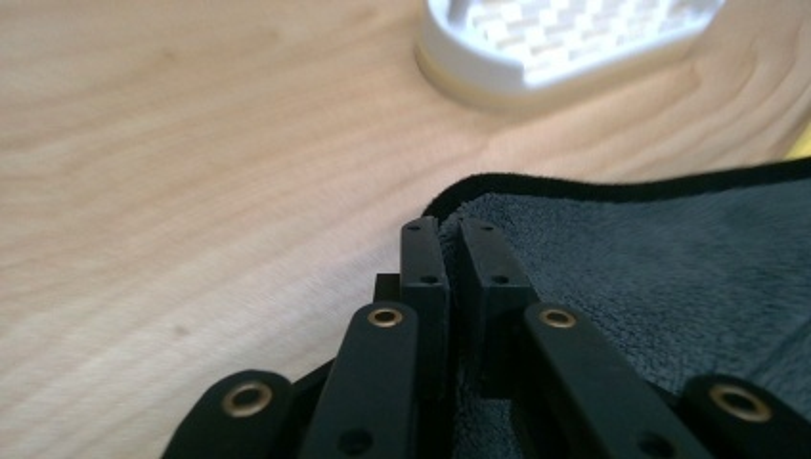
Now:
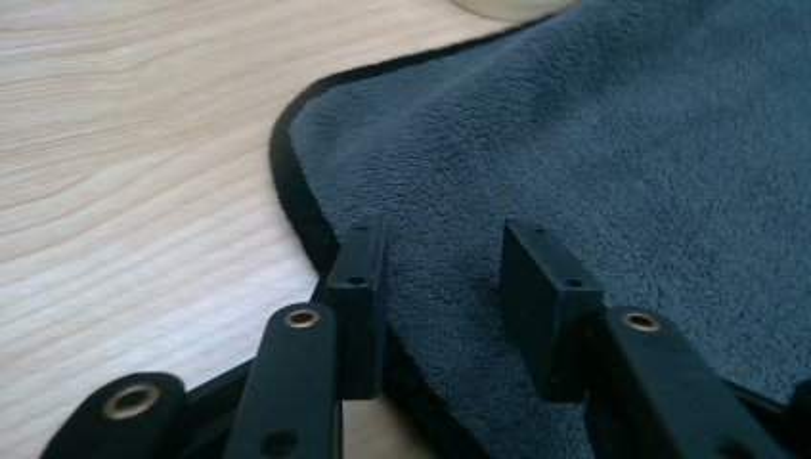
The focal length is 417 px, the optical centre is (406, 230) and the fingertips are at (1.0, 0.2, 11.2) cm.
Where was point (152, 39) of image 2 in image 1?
[89, 131]
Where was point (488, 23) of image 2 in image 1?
[471, 115]
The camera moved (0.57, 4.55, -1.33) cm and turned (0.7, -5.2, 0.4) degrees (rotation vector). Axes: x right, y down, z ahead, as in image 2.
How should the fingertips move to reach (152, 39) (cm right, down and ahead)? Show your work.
Match in image 1: (89, 131)
Lens distortion: small
Without the rotation = (89, 131) rotated by (-0.7, 5.2, -0.4) degrees = (145, 144)
Parallax in y = 144 − 39 = 105 px
Pixels from centre = 144 − 230 = -86 px
Depth = (focal length × move down − pixels from centre × move ahead) ÷ parallax = (417 × 4.55 − (-86) × (-1.33)) ÷ 105 = (1897.35 − 114.38) ÷ 105 = 1782.97 ÷ 105 = 17.0 cm
Right of the camera ≈ -10.5 cm
Down from the camera ≈ -7.9 cm
From the fingertips = (right, down, depth) − fingertips = (-10.5, -7.9, 17.0) − (1.0, 0.2, 11.2) = (-11.5, -8.1, 5.8) cm
Between the fingers? no
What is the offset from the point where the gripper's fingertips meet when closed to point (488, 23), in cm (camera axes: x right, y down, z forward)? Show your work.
Match in image 1: (471, 115)
Lens distortion: small
Without the rotation = (471, 115) rotated by (-0.7, 5.2, -0.4) degrees = (509, 118)
Parallax in y = 118 − 23 = 95 px
Pixels from centre = 118 − 230 = -112 px
Depth = (focal length × move down − pixels from centre × move ahead) ÷ parallax = (417 × 4.55 − (-112) × (-1.33)) ÷ 95 = (1897.35 − 148.96) ÷ 95 = 1748.39 ÷ 95 = 18.4 cm
Right of the camera = (x − centre x) × depth ÷ focal length = (488 − 406) × 18.4 ÷ 417 = 3.6 cm
Down from the camera = (y − centre y) × depth ÷ focal length = (23 − 230) × 18.4 ÷ 417 = -9.1 cm
From the fingertips = (right, down, depth) − fingertips = (3.6, -9.1, 18.4) − (1.0, 0.2, 11.2) = (2.6, -9.3, 7.2) cm
Between the fingers? no
